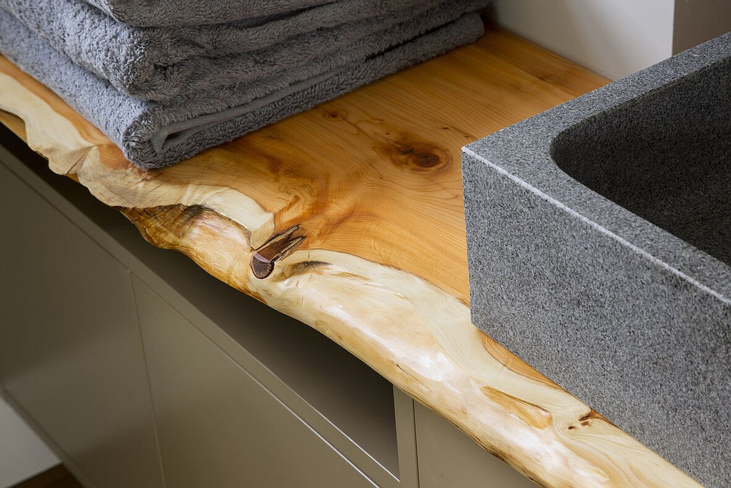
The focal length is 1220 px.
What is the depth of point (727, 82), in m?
1.04
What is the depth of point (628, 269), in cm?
86.9
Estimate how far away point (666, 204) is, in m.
1.06
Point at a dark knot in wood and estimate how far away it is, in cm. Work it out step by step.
Position in the image: (274, 251)
Edge pixels: (252, 271), (299, 228)
Span in the image = sqrt((299 - 252)^2 + (271 - 228)^2) = 64 px
Real span: about 6.0 cm
Depth = focal length * real span / span in the image = 1220 * 6.0 / 64 = 114.4 cm
